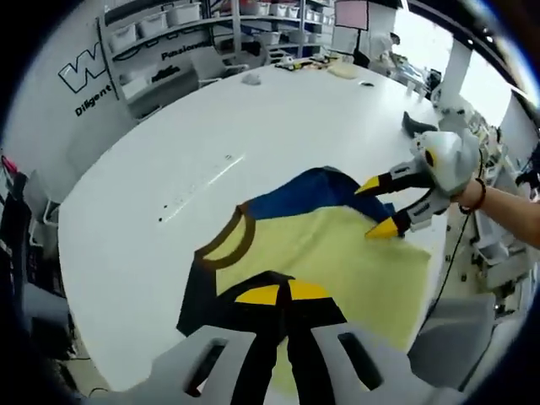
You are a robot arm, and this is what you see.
| depth of the blue sleeve at pixel (308, 192) | 346 millimetres. |
| depth of the surface at (146, 83) | 1122 millimetres. |
| depth of the surface at (307, 77) | 813 millimetres. |
